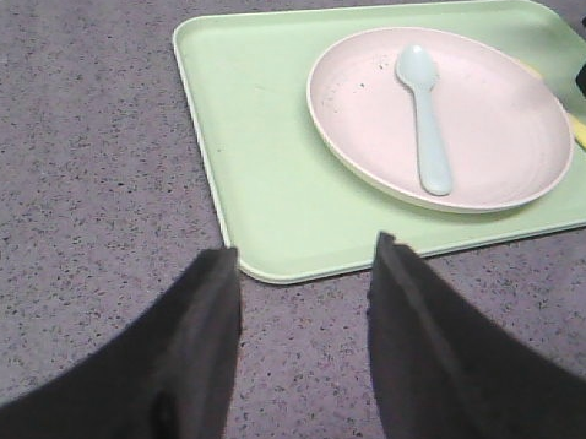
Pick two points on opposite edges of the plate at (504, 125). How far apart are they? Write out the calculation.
Real span ≈ 19.4 cm
Edges: (309, 77), (569, 163)
Apparent span = √((569 − 309)² + (163 − 77)²) = 274 px
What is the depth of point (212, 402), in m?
0.095
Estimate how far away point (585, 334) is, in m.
0.360
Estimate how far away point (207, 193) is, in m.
0.397
